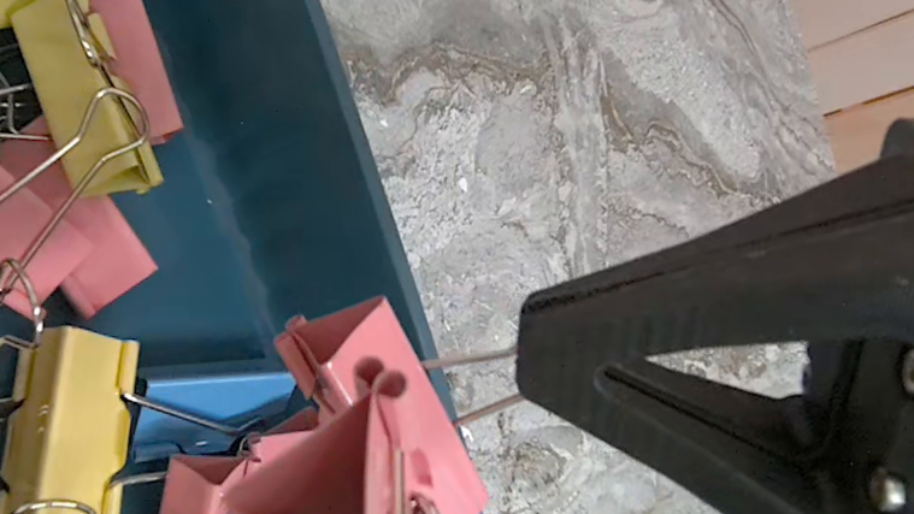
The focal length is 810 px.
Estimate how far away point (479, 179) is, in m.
0.354
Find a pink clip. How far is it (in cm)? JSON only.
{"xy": [118, 4], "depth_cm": 23.6}
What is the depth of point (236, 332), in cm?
26.5
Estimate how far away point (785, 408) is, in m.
0.151
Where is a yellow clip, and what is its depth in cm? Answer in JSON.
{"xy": [77, 370], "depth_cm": 20.8}
